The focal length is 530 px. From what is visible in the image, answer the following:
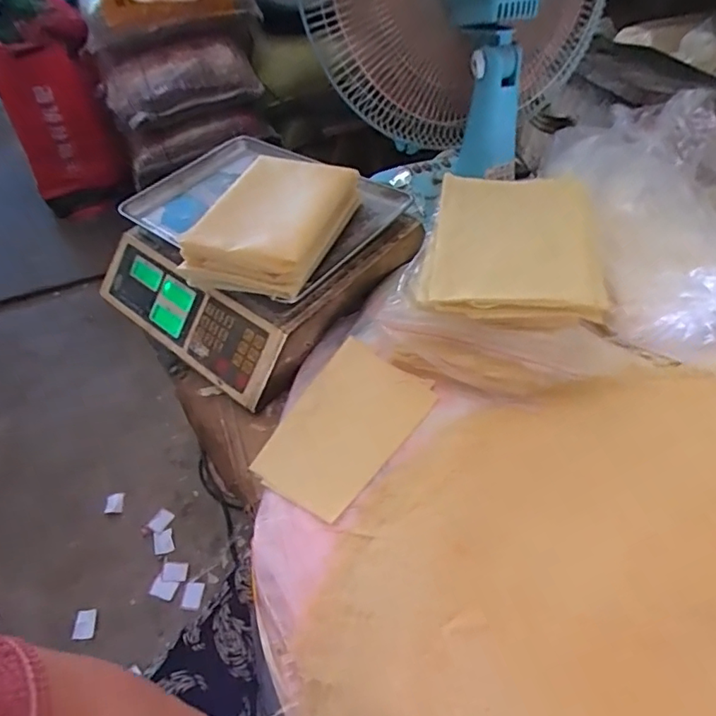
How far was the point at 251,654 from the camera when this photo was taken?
1.573 feet

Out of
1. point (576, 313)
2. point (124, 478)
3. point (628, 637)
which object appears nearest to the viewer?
point (628, 637)

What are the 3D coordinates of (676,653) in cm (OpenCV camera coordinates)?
(21.5, 20.0, 35.7)

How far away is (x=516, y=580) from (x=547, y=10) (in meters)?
0.779

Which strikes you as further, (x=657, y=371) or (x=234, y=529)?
(x=234, y=529)

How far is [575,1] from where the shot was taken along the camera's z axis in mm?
761

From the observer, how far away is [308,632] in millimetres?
403

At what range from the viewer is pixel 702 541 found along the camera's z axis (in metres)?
0.387

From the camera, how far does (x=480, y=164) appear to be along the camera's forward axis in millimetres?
748

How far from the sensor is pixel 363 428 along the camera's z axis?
20.74 inches

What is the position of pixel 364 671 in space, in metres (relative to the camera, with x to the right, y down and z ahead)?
(0.004, 0.219, 0.370)

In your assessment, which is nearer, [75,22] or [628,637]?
[628,637]

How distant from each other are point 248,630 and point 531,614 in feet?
0.863

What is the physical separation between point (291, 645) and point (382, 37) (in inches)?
29.21

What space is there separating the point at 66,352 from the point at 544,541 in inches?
51.10

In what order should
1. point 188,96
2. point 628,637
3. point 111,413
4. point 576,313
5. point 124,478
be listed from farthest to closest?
point 188,96 → point 111,413 → point 124,478 → point 576,313 → point 628,637

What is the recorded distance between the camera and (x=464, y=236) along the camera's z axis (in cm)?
57.3

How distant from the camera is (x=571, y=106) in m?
0.878

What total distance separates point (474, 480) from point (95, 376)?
3.560 ft

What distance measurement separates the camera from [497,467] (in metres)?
0.438

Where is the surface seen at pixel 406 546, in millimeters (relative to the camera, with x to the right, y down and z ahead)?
(39, 150, 421)

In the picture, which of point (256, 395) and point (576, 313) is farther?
point (256, 395)

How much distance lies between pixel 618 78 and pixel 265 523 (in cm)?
83.3
